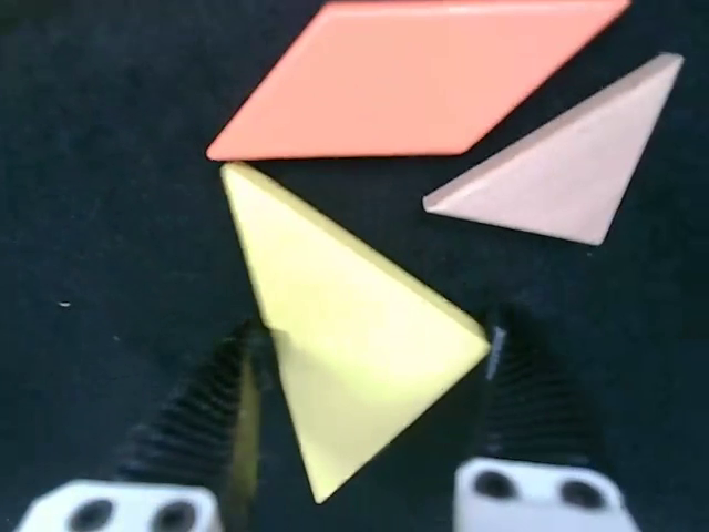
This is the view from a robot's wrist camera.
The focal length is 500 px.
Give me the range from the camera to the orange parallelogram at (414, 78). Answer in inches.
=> Approx. 3.3 in.
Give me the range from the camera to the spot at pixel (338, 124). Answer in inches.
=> Approx. 3.5 in.
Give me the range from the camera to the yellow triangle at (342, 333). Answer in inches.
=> Approx. 4.3 in.
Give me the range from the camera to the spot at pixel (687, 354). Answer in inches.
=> Approx. 4.6 in.
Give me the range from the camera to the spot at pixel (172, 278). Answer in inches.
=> Approx. 4.5 in.
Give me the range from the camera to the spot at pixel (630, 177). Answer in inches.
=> Approx. 3.9 in.
